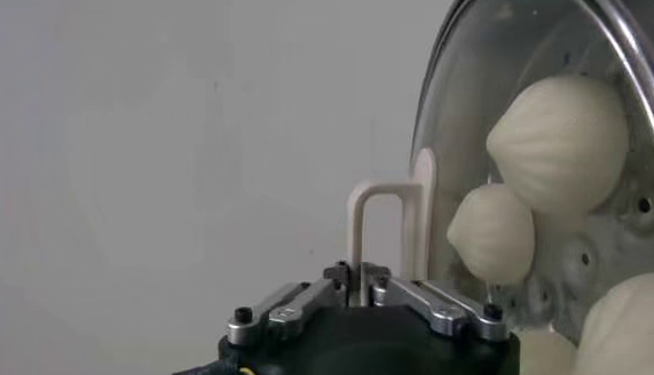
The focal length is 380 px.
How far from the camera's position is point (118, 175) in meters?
0.512

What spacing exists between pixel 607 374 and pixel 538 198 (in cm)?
10.5

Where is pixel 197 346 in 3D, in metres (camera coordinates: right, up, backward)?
(-0.184, -0.227, -0.538)

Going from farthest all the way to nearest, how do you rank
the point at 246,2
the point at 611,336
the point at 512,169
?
1. the point at 246,2
2. the point at 512,169
3. the point at 611,336

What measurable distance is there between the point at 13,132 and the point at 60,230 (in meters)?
0.144

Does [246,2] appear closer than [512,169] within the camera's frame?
No

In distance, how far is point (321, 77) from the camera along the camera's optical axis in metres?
0.501

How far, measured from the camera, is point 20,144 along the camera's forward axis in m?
0.511

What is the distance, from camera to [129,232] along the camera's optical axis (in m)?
0.520

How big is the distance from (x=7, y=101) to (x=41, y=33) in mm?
102

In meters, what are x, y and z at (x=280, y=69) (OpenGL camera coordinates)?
(-0.061, 0.155, -0.496)

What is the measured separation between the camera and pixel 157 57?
0.493 m

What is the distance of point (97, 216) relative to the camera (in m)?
0.520

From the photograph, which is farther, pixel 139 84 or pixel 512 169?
pixel 139 84

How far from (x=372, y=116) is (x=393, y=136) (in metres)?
0.040

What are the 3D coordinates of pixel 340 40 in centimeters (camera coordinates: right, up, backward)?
(1.8, 19.3, -49.3)

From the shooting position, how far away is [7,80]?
502 millimetres

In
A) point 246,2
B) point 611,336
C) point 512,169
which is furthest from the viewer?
point 246,2

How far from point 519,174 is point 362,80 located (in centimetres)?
33.0

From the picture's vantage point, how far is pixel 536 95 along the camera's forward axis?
201 millimetres

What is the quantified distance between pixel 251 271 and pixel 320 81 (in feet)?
0.907

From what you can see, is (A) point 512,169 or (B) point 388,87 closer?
(A) point 512,169

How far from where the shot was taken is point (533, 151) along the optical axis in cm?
19.4
